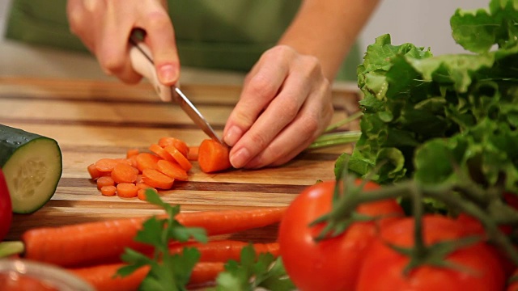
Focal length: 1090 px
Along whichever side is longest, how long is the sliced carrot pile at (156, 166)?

111 millimetres

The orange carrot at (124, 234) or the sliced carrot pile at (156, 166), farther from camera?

the sliced carrot pile

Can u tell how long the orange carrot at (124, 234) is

171 millimetres

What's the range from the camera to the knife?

916 millimetres

